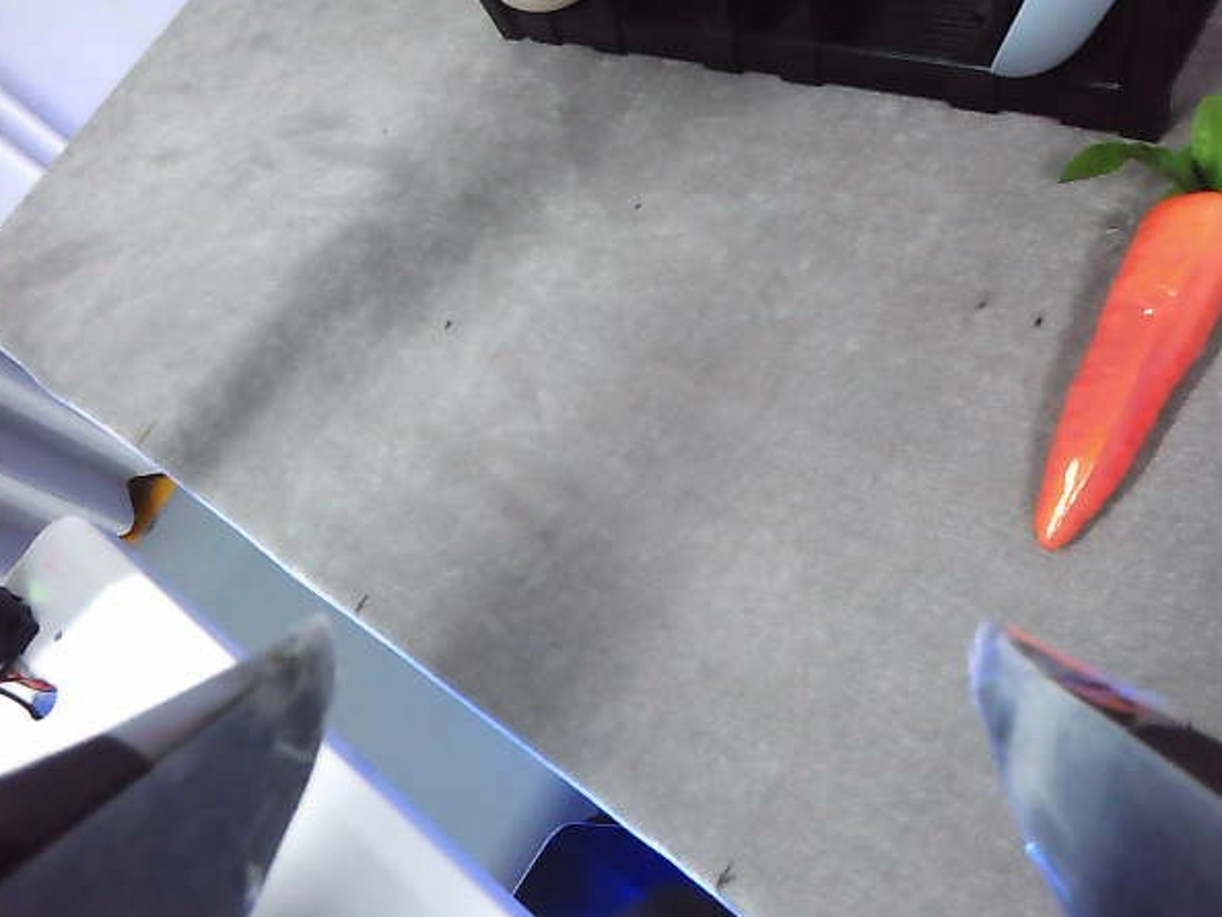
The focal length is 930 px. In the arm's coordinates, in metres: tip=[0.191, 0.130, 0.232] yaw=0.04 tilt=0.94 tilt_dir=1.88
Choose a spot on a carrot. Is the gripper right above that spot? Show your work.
Carrot: at (1192, 246)
Where the gripper would land: (873, 860)
Gap right in the picture ≈ 0.137 m
Gap up in the picture ≈ 0.190 m
Picture right, in the arm's axes = (cos(yaw), sin(yaw)) = (cos(0.04), sin(0.04)) = (0.999, 0.040)
Picture up, in the arm's axes = (-sin(yaw), cos(yaw)) = (-0.040, 0.999)
Move = gap right * picture right + gap up * picture up = 0.137 * (0.999, 0.040) + 0.190 * (-0.040, 0.999) = (0.129, 0.195) m
Goal = tip + move = (0.191, 0.130) + (0.129, 0.195) = (0.320, 0.325) m
Length of the move = sqrt(0.129^2 + 0.195^2) = 0.234 m
Lined up (within 0.02 m)? 0.234 >= 0.02, so no
